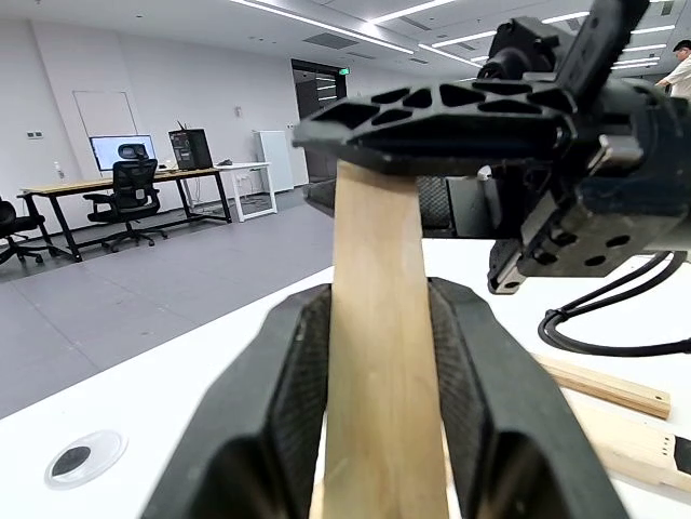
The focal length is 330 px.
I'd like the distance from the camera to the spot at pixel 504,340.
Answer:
about 6.6 cm
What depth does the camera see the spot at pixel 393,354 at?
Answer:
about 8.4 cm
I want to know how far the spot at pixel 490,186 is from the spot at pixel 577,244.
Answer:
about 4.6 cm
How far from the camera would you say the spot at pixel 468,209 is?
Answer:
about 14.6 cm
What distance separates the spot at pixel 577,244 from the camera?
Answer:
about 12.0 cm
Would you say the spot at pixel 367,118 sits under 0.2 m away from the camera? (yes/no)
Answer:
yes
